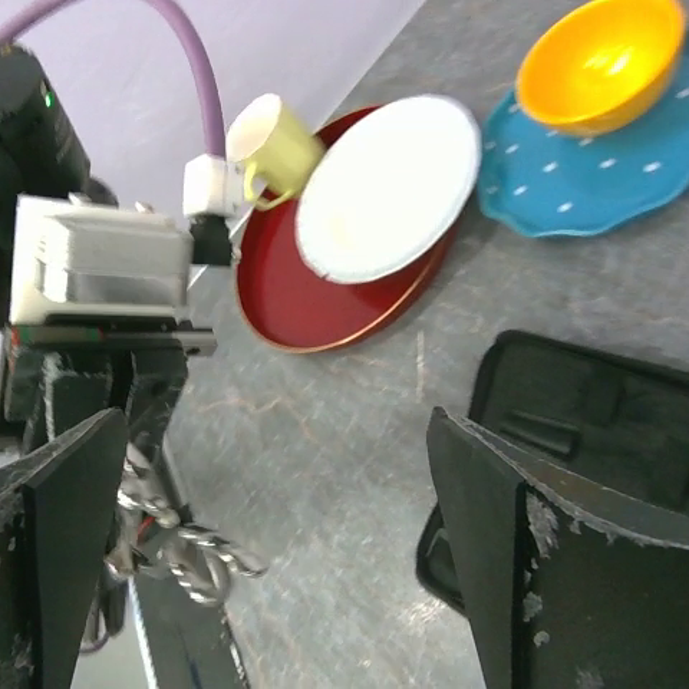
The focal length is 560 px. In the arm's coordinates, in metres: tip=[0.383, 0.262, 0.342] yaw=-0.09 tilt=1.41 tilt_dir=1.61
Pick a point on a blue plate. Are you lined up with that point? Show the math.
Blue plate: at (547, 183)
Going straight down, the gripper lands at: (589, 559)
Error right in the picture ~ 0.046 m (measured parallel to the ground, though from here the point appears left of the landing spot)
Error up in the picture ~ 0.297 m
Picture right, in the arm's axes = (cos(yaw), sin(yaw)) = (cos(-0.09), sin(-0.09)) = (0.996, -0.090)
Picture up, in the arm's axes = (-sin(yaw), cos(yaw)) = (0.090, 0.996)
Move = error right * picture right + error up * picture up = 0.046 * (0.996, -0.090) + 0.297 * (0.090, 0.996) = (0.073, 0.292) m
Target = tip + move = (0.383, 0.262) + (0.073, 0.292) = (0.456, 0.554) m
Length of the move = sqrt(0.073**2 + 0.292**2) = 0.301 m
Lined up (within 0.02 m)? 0.301 >= 0.02, so no
